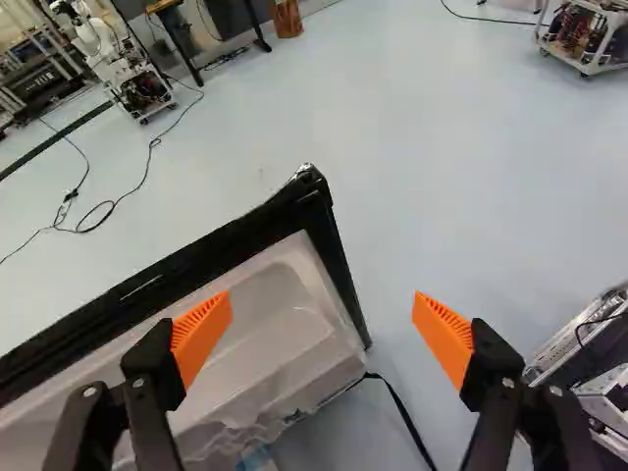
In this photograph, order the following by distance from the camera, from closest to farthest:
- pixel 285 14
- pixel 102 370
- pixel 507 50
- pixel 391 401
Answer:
pixel 102 370 < pixel 391 401 < pixel 507 50 < pixel 285 14

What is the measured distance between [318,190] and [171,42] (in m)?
3.76

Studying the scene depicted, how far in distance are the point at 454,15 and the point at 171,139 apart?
9.550ft

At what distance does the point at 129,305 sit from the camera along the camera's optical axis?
173mm

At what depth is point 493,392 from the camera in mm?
100

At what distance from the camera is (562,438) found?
80mm

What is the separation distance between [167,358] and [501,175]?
4.639 ft

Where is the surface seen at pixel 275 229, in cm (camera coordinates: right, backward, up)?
(-3.8, -18.6, 1.3)

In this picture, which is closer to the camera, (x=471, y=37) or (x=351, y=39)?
(x=471, y=37)

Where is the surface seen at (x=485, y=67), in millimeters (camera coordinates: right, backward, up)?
(1135, -1609, 1254)

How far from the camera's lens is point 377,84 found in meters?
1.78

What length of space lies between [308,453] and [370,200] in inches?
40.76

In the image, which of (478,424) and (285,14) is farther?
(285,14)

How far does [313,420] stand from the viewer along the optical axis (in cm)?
75.5

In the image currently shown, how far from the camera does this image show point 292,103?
192.6cm

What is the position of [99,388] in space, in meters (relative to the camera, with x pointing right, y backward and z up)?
(-0.099, -0.100, -0.063)

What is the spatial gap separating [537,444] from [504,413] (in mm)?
28

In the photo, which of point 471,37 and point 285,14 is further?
point 285,14

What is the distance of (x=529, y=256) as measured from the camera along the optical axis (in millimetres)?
886

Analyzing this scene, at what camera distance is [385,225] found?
1.10 metres

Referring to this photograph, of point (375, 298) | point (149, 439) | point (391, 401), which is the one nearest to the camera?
point (149, 439)

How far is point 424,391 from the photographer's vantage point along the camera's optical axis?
73.7 cm

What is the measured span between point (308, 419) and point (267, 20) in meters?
4.14
